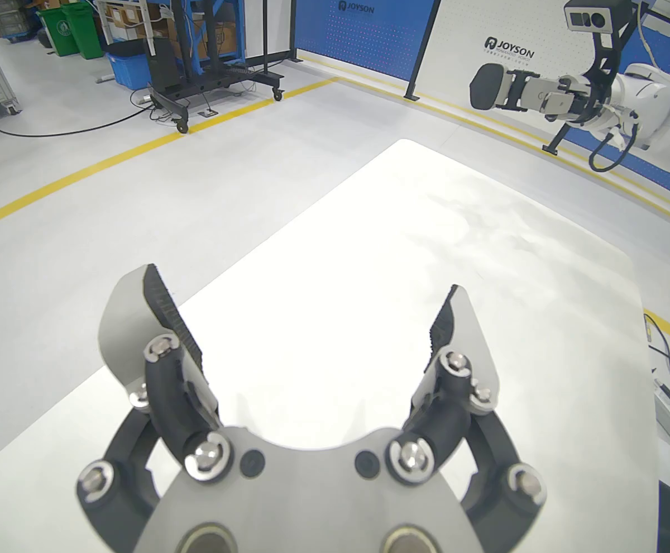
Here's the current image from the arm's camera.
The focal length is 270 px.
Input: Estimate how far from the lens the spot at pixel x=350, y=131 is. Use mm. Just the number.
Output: 2111
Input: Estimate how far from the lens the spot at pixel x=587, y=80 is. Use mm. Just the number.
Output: 326
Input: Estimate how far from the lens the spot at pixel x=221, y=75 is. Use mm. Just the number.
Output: 2054
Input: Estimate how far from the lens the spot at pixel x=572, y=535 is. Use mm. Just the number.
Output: 243
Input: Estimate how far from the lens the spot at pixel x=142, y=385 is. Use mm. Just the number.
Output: 79
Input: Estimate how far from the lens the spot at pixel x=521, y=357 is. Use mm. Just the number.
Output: 364
